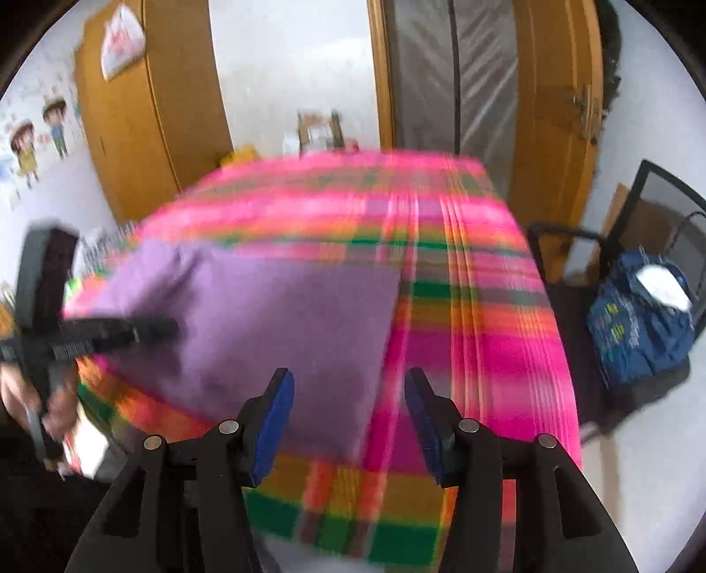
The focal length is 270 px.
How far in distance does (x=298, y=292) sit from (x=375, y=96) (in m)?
1.411

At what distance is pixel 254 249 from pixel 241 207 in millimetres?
177

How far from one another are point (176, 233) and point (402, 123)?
5.085 ft

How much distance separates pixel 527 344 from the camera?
189 mm

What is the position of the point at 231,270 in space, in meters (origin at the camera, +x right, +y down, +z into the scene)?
(-0.124, -0.033, 0.259)

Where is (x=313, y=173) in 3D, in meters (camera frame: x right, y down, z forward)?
(-0.084, -0.282, 0.544)

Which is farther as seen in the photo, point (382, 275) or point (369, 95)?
point (369, 95)

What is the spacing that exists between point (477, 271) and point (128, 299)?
40.9cm

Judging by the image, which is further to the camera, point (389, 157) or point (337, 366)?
point (389, 157)

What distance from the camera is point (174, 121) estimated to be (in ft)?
3.044

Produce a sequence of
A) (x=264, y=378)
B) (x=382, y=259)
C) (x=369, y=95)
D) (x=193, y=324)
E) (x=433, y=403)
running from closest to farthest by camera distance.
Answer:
(x=433, y=403) → (x=264, y=378) → (x=193, y=324) → (x=382, y=259) → (x=369, y=95)

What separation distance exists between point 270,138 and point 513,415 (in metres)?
1.751

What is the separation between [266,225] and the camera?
0.377 metres

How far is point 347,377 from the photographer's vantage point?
17.7 centimetres

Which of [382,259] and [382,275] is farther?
[382,259]

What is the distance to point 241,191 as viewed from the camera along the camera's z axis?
51.8cm

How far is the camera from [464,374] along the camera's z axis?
180 millimetres

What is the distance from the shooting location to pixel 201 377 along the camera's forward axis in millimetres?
183

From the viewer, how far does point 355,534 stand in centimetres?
11.1

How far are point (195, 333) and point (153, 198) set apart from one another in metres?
1.437

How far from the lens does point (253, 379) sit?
0.180m

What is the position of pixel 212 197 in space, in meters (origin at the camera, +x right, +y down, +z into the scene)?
(-0.318, -0.239, 0.528)

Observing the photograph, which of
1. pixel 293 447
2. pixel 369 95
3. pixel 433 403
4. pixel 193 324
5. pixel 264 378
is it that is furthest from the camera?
pixel 369 95
